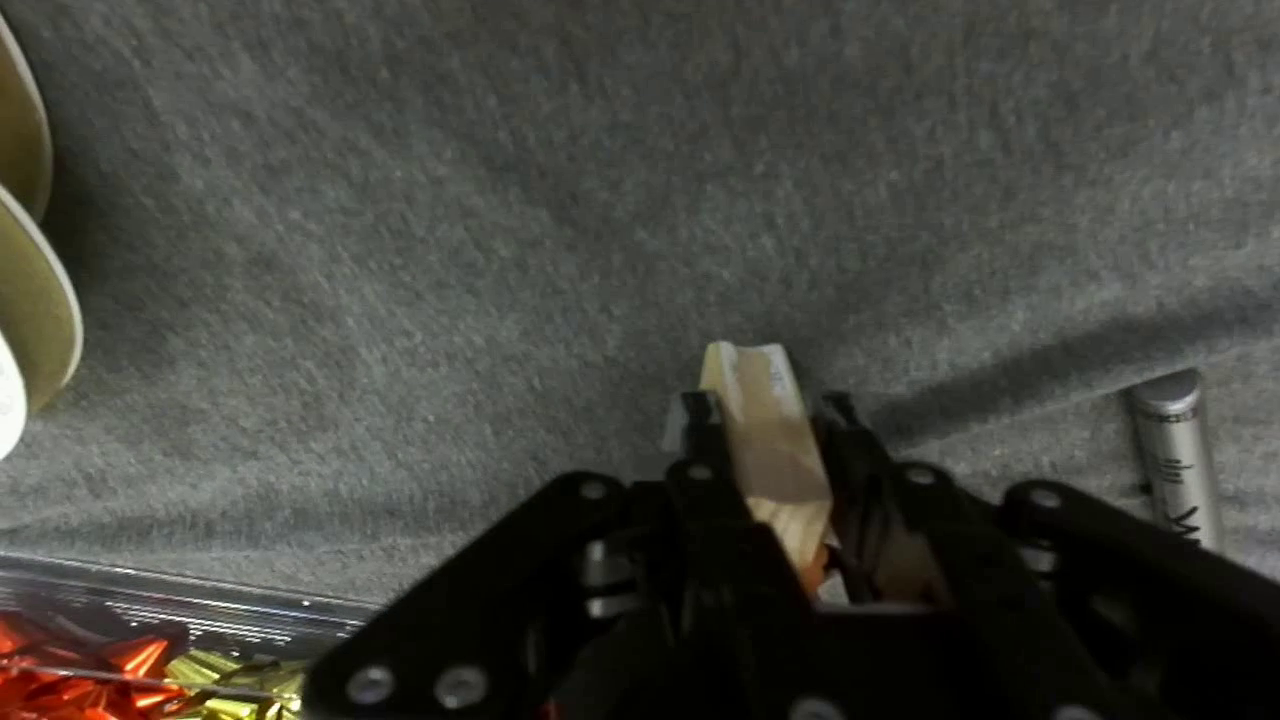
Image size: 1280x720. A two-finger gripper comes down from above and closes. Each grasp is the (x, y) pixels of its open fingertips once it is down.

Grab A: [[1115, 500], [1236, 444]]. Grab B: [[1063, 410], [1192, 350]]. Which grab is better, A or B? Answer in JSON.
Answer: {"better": "A", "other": "slips"}

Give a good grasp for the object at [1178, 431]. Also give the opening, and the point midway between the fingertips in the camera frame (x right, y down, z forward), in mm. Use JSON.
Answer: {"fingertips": [[1088, 482], [1253, 401]], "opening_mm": 43, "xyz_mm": [141, 22, 197]}

